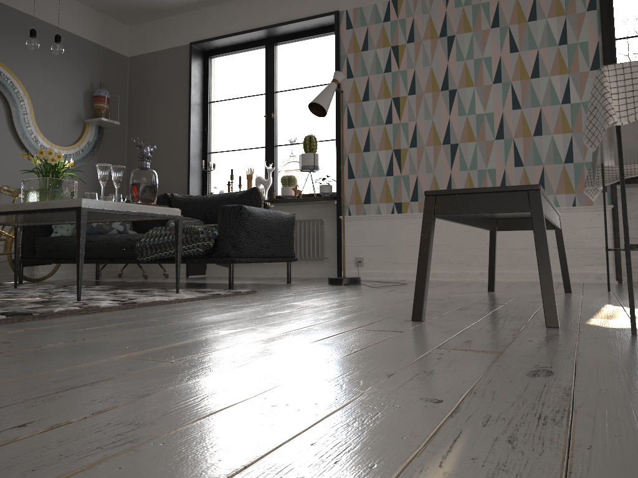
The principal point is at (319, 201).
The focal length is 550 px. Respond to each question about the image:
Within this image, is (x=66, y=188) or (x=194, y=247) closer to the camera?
(x=66, y=188)

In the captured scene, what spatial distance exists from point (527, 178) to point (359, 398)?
159 inches

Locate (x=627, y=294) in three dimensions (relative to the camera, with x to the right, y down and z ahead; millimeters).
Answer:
(1690, 513, 3024)

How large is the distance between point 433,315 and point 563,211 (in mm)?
2797

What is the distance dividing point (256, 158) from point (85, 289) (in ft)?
129

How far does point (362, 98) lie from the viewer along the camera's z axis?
5.25m

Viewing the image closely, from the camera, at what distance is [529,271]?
447 cm

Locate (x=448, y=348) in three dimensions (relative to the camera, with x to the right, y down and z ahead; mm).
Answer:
(318, 361, 1349)

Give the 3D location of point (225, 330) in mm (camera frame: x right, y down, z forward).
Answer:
(-288, 399, 1705)

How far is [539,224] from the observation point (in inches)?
70.2

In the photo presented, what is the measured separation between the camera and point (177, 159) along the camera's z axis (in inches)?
243

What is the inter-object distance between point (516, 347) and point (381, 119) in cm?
396

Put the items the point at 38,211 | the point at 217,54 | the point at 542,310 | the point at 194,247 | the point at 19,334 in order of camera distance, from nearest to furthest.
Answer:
the point at 19,334 → the point at 542,310 → the point at 38,211 → the point at 194,247 → the point at 217,54

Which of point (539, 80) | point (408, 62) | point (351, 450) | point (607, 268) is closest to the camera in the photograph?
point (351, 450)

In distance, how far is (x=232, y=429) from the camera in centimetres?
73

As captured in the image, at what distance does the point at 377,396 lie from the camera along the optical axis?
90 centimetres

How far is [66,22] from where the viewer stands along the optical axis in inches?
231

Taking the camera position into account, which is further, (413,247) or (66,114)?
(66,114)

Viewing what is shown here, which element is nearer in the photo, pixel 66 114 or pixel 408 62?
pixel 408 62

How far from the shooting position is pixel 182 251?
3834 millimetres

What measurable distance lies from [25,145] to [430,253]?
15.5ft

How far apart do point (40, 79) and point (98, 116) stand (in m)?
0.66

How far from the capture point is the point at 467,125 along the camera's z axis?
15.7ft
